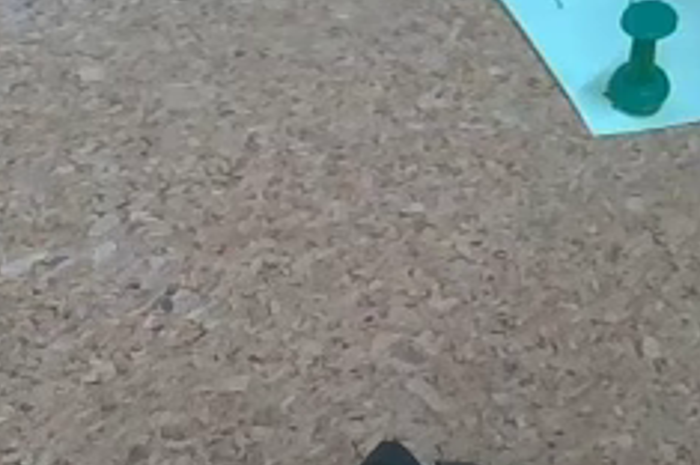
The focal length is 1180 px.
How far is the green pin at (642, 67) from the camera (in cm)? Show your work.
Real span ≈ 1.6 cm
Edge pixels: (632, 115), (656, 2)
Span in the image = sqrt((656 - 632)^2 + (115 - 2)^2) = 116 px
Distance from the camera = focal length * real span / span in the image = 1180 * 1.6 / 116 = 16.3 cm
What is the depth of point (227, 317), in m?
0.122
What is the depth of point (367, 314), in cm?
12.4
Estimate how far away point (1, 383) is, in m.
0.115
